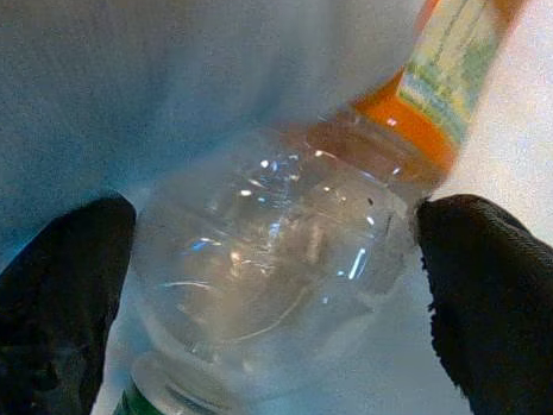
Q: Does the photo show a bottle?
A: yes
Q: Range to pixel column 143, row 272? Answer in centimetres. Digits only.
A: 9.8
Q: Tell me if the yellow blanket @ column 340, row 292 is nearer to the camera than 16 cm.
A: no yellow blanket in this image
